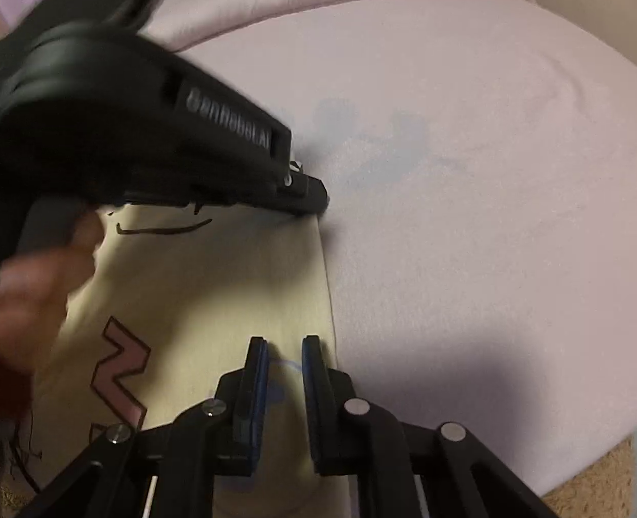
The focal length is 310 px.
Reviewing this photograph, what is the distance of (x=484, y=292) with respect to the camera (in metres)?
0.112

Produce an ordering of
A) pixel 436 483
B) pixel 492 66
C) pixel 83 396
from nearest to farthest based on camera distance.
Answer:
pixel 436 483 < pixel 83 396 < pixel 492 66

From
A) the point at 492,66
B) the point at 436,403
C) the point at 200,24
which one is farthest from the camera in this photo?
the point at 200,24

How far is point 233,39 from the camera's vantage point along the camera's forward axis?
0.406 meters

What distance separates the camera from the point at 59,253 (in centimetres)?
7.7

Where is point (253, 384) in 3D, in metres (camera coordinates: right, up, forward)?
(-0.019, -0.038, 0.087)

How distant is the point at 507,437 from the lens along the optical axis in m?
0.087

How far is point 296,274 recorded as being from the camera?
13.5 cm

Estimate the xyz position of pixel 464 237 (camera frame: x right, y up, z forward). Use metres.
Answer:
(0.064, 0.010, 0.126)

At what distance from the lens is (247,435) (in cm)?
6.8

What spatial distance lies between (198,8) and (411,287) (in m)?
0.647

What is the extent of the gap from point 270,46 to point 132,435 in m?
0.405

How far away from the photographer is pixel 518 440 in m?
0.085

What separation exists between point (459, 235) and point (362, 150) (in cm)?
7.5

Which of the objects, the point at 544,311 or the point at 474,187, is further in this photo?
the point at 474,187

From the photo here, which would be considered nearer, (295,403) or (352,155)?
(295,403)

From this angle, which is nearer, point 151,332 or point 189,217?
point 151,332

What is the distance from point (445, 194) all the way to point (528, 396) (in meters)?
0.097

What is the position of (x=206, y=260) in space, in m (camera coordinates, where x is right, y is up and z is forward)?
(-0.056, 0.000, 0.150)

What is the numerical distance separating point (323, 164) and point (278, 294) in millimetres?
79

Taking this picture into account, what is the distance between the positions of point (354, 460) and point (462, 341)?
62 millimetres

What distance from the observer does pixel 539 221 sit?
0.396ft

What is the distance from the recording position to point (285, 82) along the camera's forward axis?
9.54 inches
